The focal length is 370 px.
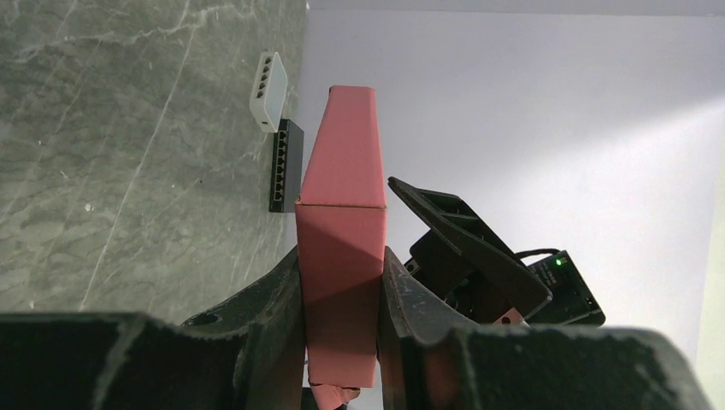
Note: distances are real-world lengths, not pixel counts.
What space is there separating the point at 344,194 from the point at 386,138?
705 millimetres

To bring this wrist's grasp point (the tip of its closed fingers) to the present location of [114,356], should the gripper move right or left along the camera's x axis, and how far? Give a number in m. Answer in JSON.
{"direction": "left", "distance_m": 0.016}

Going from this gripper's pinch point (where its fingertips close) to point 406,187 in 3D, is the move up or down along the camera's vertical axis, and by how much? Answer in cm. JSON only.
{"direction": "up", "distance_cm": 3.0}

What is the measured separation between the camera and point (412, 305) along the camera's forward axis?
8.6 cm

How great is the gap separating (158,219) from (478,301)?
28.3cm

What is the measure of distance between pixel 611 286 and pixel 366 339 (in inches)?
32.26

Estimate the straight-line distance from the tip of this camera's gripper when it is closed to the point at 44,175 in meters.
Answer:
0.204

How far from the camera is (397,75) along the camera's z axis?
0.798 m

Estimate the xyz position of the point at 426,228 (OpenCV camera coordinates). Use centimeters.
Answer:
(13.4, 4.4, 76.6)

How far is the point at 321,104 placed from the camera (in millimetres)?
806

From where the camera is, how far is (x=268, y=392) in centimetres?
7.0

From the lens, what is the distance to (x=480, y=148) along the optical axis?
2.551ft

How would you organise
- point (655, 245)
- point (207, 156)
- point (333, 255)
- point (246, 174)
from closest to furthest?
point (333, 255) < point (207, 156) < point (246, 174) < point (655, 245)

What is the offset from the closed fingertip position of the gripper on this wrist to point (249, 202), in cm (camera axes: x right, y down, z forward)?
(-15.8, -2.4, 39.0)

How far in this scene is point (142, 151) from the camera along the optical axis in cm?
30.6

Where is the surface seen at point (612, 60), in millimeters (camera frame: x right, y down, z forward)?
(531, -311, 772)

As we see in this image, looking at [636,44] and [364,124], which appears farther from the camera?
[636,44]

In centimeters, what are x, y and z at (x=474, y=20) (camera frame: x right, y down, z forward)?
(24.4, -40.7, 79.5)

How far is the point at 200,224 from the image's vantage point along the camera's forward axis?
405mm

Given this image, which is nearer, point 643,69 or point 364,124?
point 364,124

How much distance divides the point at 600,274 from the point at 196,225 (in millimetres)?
772

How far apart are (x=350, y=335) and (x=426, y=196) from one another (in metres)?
0.155

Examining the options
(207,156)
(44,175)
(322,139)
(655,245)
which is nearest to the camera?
(322,139)

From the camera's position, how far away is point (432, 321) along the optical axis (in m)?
0.075

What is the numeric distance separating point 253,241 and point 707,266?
2.945 ft

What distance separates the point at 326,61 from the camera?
81.1 centimetres
